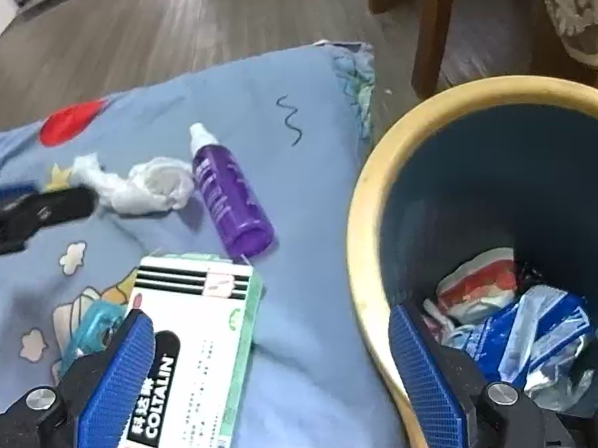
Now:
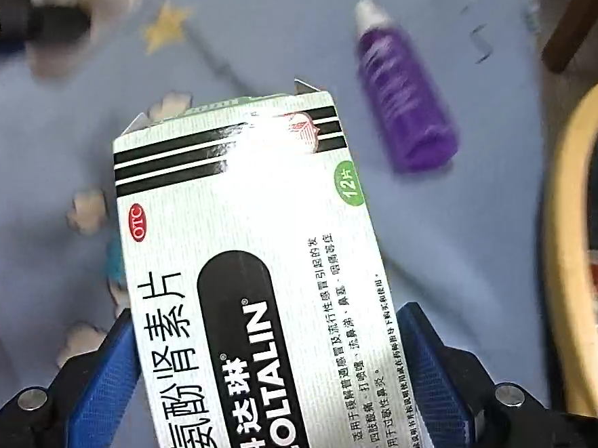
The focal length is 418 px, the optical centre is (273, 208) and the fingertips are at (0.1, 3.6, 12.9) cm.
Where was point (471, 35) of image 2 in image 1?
[285, 123]
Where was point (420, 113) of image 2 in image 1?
[231, 216]
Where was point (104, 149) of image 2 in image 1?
[33, 298]
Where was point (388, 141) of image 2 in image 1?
[223, 240]
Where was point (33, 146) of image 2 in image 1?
out of view
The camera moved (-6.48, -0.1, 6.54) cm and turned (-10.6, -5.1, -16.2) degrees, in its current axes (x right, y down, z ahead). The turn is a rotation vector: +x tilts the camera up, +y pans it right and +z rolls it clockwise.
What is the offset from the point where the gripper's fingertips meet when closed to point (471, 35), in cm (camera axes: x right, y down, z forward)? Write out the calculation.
Same point in image 1: (285, 123)
Lens distortion: too large to triangulate
Depth by eye ≈ 23.2 cm
Right of the camera ≈ 12.8 cm
Down from the camera ≈ -11.1 cm
Offset = (right, down, depth) − fingertips = (12.8, -11.1, 23.2) − (0.1, 3.6, 12.9) = (12.7, -14.7, 10.3) cm
Would closing now pinch that exact spot? no
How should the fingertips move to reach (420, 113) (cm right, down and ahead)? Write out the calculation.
Same point in image 1: (231, 216)
Lens distortion: small
Without the rotation = (231, 216) rotated by (10.6, 5.1, 16.2) degrees = (278, 132)
Disparity in x = 278 − 420 = -142 px
Pixels from centre = 278 − 273 = 5 px
Depth = (focal length × move right − pixels from centre × move ahead) ÷ disparity = (418 × (-6.48) − 5 × 6.54) ÷ (-142) = (-2708.64 − 32.7) ÷ (-142) = -2741.34 ÷ (-142) = 19.3 cm
Right of the camera ≈ 7.2 cm
Down from the camera ≈ -4.7 cm
Offset = (right, down, depth) − fingertips = (7.2, -4.7, 19.3) − (0.1, 3.6, 12.9) = (7.1, -8.3, 6.4) cm
Would closing now pinch that exact spot? no
